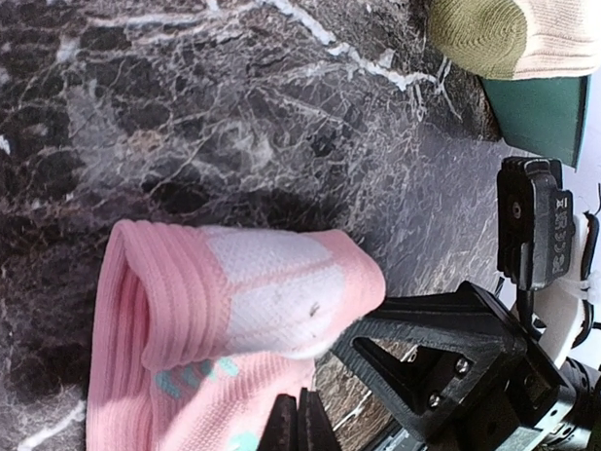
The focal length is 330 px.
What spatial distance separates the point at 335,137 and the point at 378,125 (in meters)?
0.03

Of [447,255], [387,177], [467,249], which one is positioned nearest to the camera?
[387,177]

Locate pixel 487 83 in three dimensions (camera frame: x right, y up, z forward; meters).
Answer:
(0.137, 0.104, 0.204)

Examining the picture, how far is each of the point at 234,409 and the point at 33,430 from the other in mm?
70

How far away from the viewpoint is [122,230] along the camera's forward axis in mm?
72

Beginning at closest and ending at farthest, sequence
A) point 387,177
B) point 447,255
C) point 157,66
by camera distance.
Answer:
point 157,66
point 387,177
point 447,255

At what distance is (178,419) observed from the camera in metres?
0.09

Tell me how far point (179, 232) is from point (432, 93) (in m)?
0.15

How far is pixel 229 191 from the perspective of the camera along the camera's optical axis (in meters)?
0.10

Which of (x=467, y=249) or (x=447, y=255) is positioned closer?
(x=447, y=255)

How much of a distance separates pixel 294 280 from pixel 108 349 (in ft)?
0.18

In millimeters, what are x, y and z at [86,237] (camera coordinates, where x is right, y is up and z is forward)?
(-53, -3, 71)

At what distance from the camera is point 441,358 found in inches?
5.50

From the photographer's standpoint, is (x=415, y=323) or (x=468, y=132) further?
(x=468, y=132)

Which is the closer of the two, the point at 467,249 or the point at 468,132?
the point at 468,132

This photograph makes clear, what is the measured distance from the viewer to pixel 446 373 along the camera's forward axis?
0.13 meters

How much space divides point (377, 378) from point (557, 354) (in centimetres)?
8.3

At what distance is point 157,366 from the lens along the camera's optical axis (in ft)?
0.23

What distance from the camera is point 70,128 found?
61mm

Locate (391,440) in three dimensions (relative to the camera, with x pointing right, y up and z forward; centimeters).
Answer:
(11.9, -27.6, 35.9)

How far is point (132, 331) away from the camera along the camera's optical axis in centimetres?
7.5

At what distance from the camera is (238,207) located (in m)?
0.10
